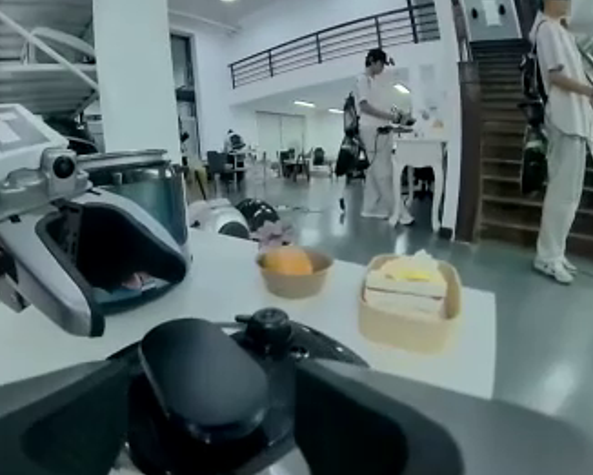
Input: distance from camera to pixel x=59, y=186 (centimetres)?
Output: 14.6
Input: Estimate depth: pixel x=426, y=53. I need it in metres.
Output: 4.963
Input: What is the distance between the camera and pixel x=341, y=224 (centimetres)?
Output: 274.4
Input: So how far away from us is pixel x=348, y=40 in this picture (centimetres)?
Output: 560.8
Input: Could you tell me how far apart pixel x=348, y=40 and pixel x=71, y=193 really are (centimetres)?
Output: 714.2
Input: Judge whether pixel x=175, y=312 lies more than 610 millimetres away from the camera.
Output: No.
